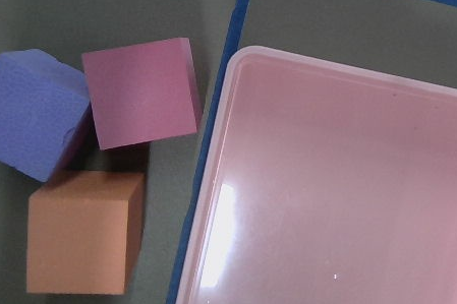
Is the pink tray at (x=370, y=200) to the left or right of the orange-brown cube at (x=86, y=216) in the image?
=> right
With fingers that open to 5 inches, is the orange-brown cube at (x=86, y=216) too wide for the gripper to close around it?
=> No.
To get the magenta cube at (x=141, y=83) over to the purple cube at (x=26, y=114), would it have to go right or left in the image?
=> left
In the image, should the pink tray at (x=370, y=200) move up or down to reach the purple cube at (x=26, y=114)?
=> up
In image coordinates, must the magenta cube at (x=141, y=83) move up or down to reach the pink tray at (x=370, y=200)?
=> down
